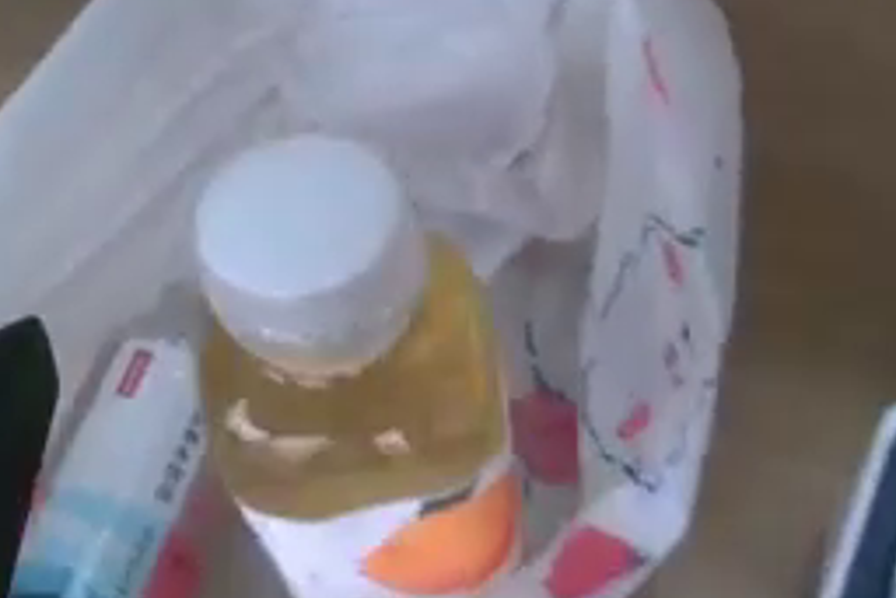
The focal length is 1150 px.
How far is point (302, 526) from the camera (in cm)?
23.8
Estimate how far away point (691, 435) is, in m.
0.280
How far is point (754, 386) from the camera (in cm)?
38.9
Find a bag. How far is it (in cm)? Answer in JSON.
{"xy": [414, 5], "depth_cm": 37.0}
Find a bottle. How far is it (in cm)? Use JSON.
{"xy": [351, 361], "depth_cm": 21.0}
